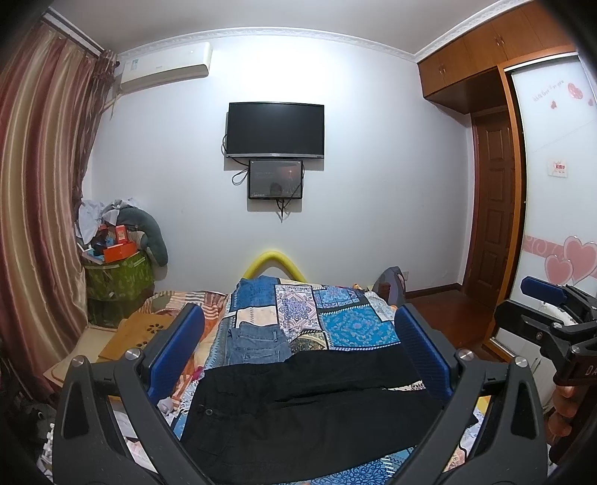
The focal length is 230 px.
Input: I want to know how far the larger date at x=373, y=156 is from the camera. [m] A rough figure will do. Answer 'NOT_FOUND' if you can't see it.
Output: NOT_FOUND
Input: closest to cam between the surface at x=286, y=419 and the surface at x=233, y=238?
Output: The surface at x=286, y=419.
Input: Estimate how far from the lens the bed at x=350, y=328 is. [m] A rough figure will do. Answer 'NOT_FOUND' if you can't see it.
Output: 0.8 metres.
